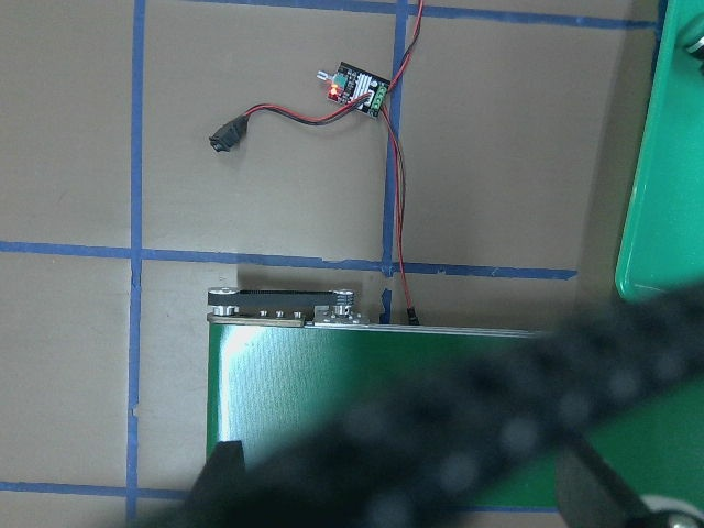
<question>Give me the range from the camera to the point at (245,235). A rough figure will do.</question>
<answer>486 mm</answer>
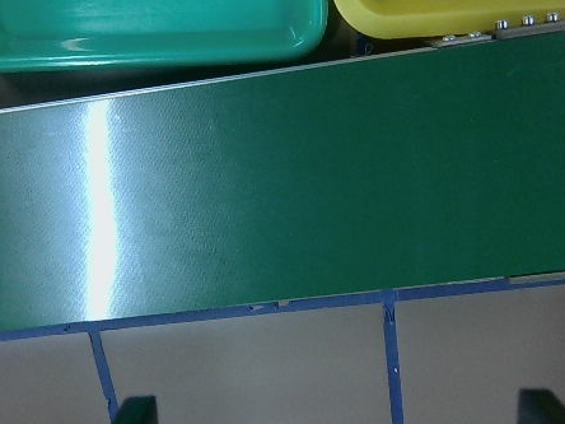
<question>Give me the range from the camera to the point at (322,49). A rough figure will do.</question>
<answer>409 mm</answer>
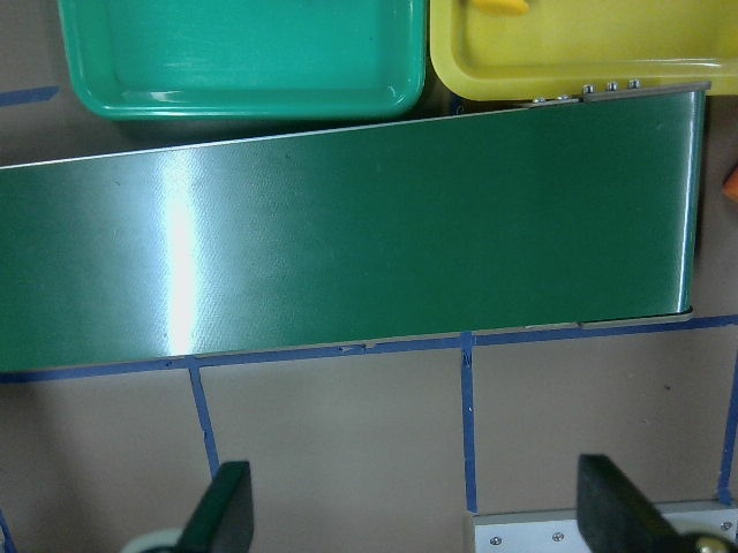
<question>Give me the range from the camera to the point at (21,497). A rough figure will do.</question>
<answer>539 mm</answer>
